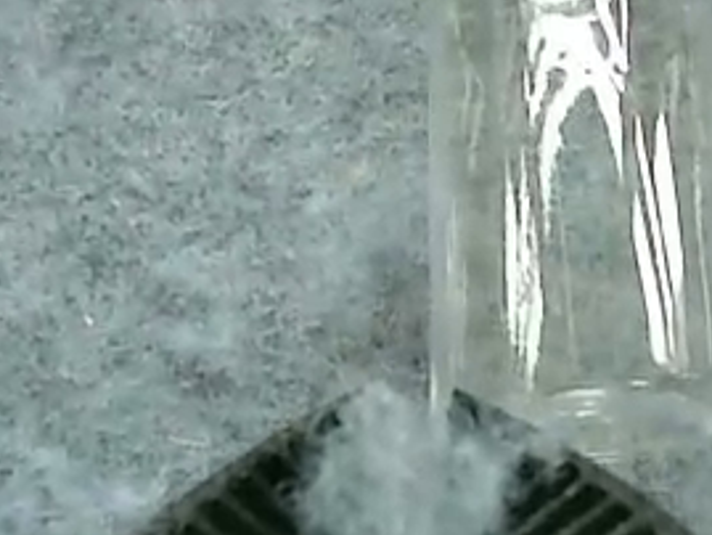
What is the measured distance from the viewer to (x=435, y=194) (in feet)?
0.629

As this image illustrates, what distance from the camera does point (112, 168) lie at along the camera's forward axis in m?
0.202

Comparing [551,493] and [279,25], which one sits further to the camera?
[279,25]

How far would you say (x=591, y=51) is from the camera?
0.163 meters

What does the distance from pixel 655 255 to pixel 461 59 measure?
0.192ft

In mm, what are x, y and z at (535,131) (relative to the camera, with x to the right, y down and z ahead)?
(25, -19, 163)

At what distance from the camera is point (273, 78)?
204 mm

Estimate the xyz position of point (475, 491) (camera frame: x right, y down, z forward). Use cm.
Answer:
(1.2, 2.2, 12.0)

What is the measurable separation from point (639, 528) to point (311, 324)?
88mm

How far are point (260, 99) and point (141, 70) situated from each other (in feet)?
0.073

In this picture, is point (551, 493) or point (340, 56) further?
point (340, 56)

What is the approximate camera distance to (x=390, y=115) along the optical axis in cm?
19.8

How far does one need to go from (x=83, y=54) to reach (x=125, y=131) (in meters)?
0.018

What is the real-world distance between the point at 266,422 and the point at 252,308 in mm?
19

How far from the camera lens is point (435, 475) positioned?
12.2 centimetres

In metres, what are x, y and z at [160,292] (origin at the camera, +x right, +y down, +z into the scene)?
(-0.031, 0.004, 0.193)

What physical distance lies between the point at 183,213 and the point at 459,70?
0.169 ft

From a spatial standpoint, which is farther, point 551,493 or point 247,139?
point 247,139

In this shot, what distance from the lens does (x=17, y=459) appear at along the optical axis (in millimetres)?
186

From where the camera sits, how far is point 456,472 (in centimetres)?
12.1

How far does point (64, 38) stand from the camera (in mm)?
213
